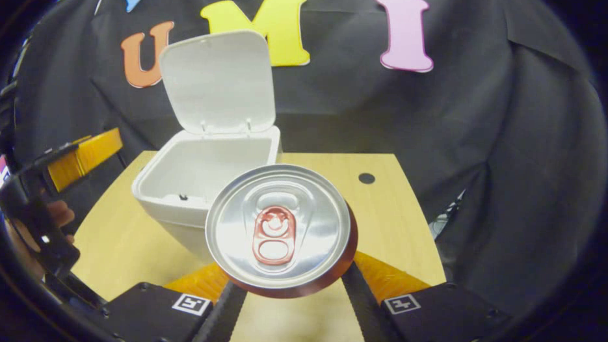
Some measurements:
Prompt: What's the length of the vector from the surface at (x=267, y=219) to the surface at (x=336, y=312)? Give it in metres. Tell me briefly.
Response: Close to 0.392 m.

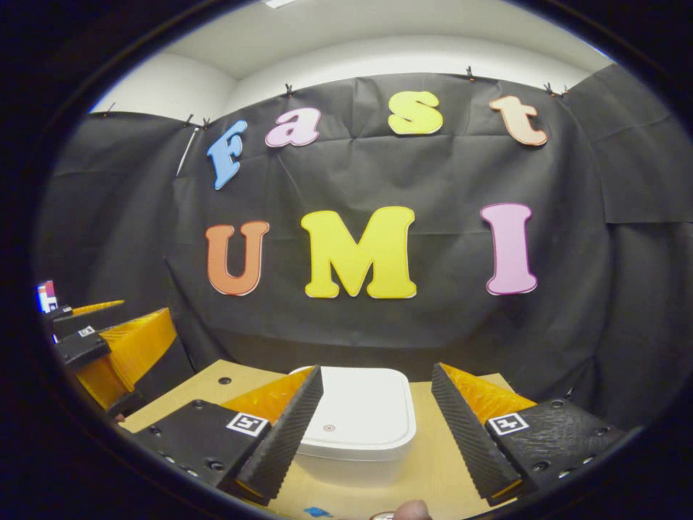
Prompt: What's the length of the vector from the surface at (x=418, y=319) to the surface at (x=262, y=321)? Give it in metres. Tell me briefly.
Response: Close to 0.527 m.

